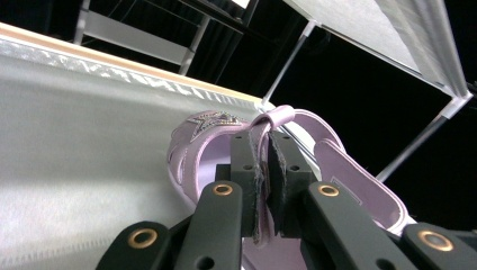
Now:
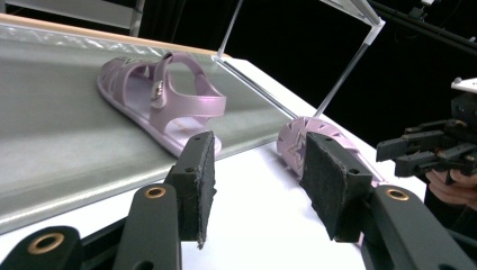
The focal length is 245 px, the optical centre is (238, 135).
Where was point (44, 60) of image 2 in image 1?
[83, 90]
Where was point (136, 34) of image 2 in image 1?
[185, 70]
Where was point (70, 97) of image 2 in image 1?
[95, 135]
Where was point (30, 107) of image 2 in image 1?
[47, 143]
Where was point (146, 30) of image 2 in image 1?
[195, 68]
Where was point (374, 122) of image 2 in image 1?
[424, 195]
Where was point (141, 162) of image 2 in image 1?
hidden
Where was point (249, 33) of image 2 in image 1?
[293, 82]
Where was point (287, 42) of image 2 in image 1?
[331, 96]
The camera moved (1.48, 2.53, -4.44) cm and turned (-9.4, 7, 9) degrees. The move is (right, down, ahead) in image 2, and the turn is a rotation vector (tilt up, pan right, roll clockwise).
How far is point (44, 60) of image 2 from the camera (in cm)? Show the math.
Same point in image 1: (83, 90)
Lens distortion: small
Without the rotation = (83, 90) rotated by (9.4, -7, -9) degrees = (21, 72)
Disparity in x = 21 - 44 = -23 px
Pixels from centre = 21 - 238 = -217 px
Depth = (focal length * move right - pixels from centre * move ahead) / disparity = (245 * 1.48 - (-217) * (-4.44)) / (-23) = (362.6 - 963.48) / (-23) = -600.88 / (-23) = 26.1 cm
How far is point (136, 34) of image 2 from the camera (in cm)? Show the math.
Same point in image 1: (185, 70)
Lens distortion: small
Without the rotation = (185, 70) rotated by (9.4, -7, -9) degrees = (135, 34)
Disparity in x = 135 - 136 = -1 px, too small to triangulate
Depth ≈ 177.8 cm
